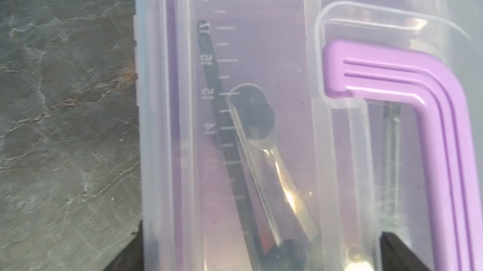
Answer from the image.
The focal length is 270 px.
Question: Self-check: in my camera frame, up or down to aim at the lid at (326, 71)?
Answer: up

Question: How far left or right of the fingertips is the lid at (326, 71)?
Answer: right 25 millimeters

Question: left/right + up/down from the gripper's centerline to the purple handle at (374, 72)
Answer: right 42 millimeters, then up 52 millimeters

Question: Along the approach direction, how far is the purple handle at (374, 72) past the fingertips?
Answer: 28 millimeters

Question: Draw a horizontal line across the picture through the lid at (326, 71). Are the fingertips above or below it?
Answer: below

